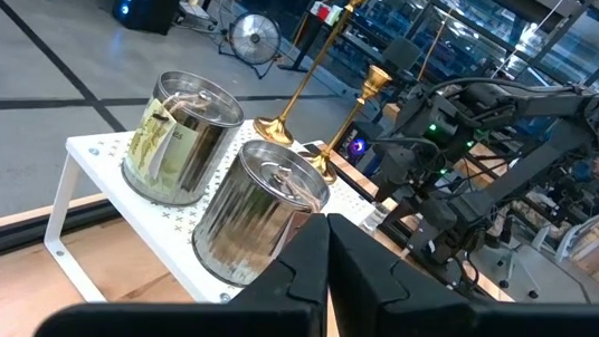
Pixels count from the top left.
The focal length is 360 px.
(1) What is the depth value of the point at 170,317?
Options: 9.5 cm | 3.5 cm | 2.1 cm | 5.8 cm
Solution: 3.5 cm
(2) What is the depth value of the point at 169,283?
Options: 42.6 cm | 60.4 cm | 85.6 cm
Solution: 42.6 cm
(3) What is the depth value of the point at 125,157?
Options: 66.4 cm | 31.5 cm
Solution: 31.5 cm
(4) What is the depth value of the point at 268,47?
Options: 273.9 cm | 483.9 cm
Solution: 483.9 cm
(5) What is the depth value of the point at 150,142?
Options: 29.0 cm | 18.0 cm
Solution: 29.0 cm
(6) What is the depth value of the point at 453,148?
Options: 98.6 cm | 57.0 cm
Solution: 57.0 cm
